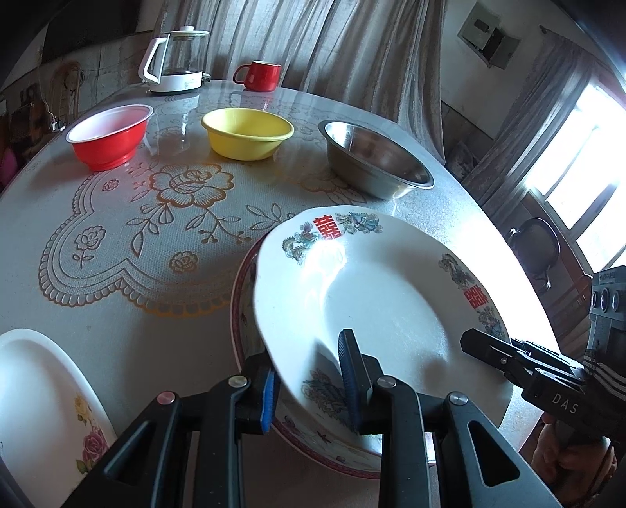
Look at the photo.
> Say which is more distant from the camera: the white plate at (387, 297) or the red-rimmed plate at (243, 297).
The white plate.
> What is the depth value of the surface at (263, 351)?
9.9 centimetres.
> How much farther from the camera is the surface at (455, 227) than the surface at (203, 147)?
9.4 centimetres.
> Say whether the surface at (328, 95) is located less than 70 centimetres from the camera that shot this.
No.
